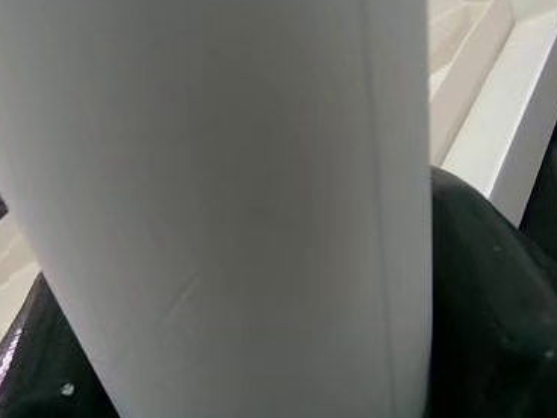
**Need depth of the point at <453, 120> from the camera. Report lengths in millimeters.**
374mm

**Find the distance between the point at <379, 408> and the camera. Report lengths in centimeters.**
6.3cm

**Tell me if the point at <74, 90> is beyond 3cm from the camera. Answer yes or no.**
yes

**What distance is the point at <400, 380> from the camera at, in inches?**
2.5in

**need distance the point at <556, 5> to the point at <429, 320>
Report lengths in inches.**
18.1in

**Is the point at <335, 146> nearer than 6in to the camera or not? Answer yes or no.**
yes

